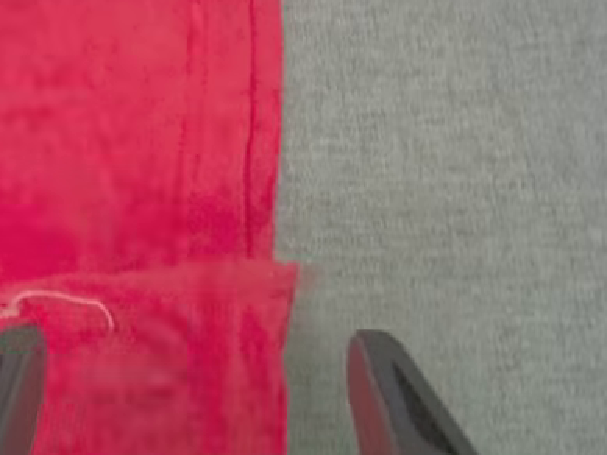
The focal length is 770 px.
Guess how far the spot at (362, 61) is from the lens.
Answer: The camera is 212 millimetres from the spot at (362, 61).
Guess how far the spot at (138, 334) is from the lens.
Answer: The camera is 166 millimetres from the spot at (138, 334).
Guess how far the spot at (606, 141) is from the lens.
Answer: The camera is 203 millimetres from the spot at (606, 141).
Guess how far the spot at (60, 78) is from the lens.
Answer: The camera is 205 millimetres from the spot at (60, 78).
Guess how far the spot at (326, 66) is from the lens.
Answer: The camera is 210 millimetres from the spot at (326, 66).
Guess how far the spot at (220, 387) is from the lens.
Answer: The camera is 164 millimetres from the spot at (220, 387).
